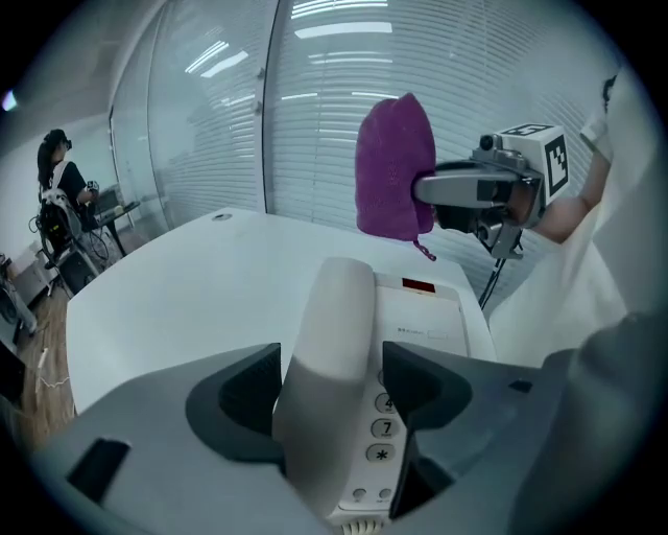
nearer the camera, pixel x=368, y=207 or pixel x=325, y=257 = pixel x=368, y=207
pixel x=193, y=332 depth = 14.6cm
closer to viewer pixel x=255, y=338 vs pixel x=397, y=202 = pixel x=397, y=202
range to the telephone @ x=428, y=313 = 13.1cm
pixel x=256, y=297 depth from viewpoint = 21.0cm
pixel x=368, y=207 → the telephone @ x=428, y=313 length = 11.3cm
